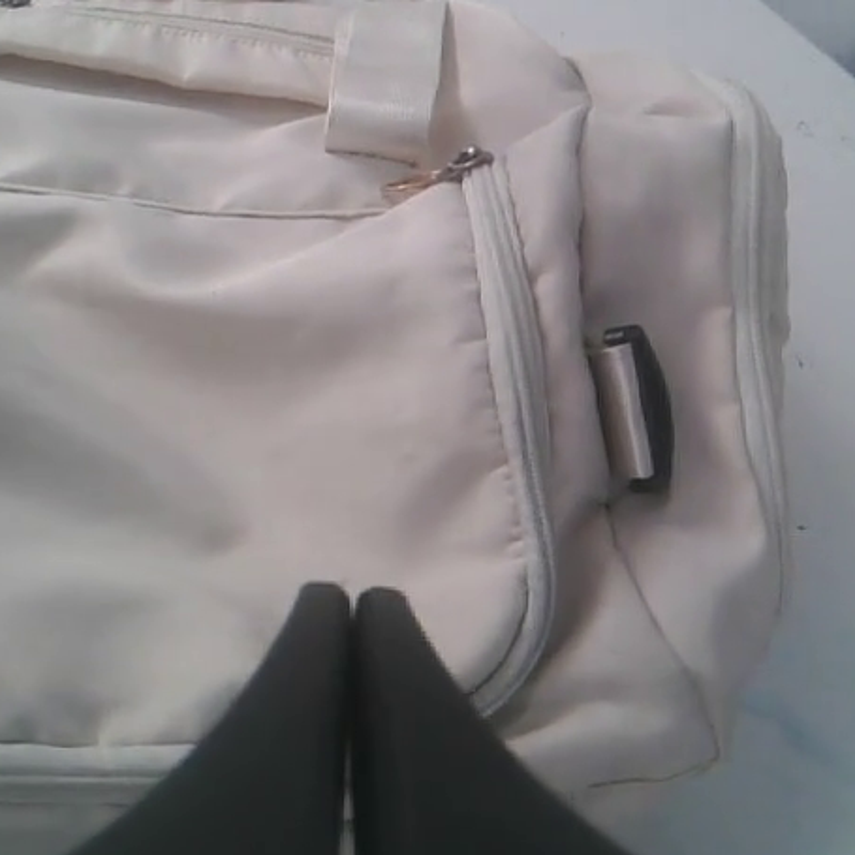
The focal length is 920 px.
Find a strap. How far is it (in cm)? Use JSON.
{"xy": [386, 42], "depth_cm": 35.6}
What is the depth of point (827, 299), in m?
0.43
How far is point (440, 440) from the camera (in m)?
0.24
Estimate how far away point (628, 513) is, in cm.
23.6
